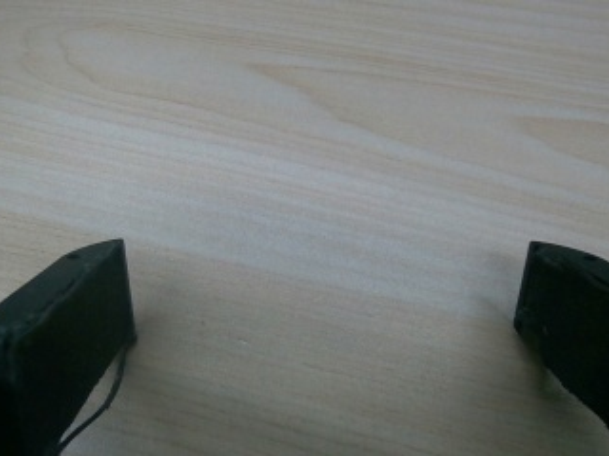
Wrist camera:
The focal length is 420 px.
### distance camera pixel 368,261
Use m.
0.11 m

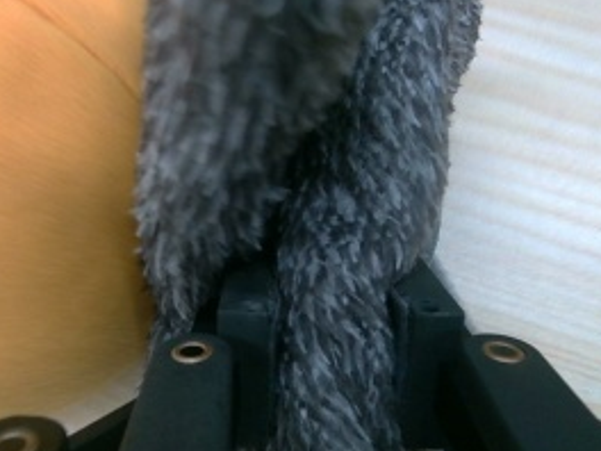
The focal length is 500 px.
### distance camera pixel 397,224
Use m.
0.08 m

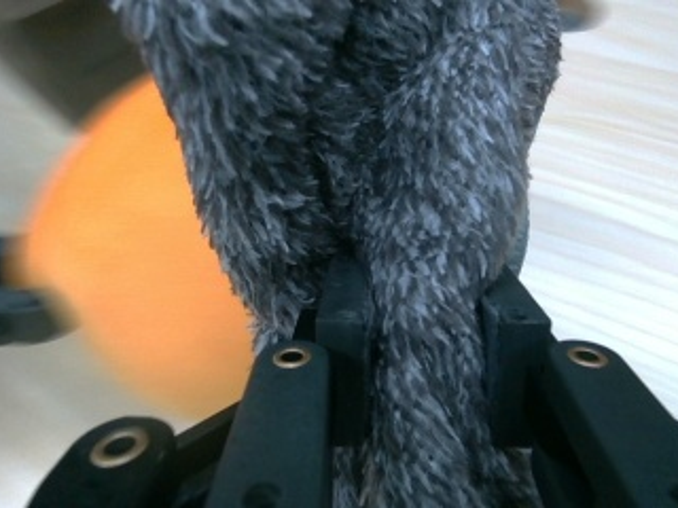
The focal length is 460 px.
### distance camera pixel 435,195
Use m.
0.08 m

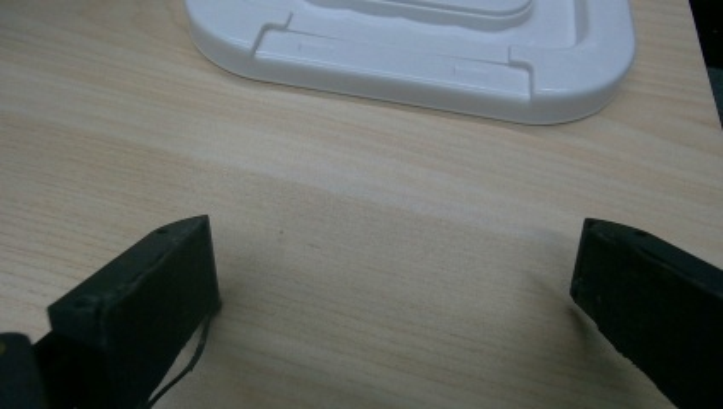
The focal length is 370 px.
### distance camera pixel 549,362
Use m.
0.09 m

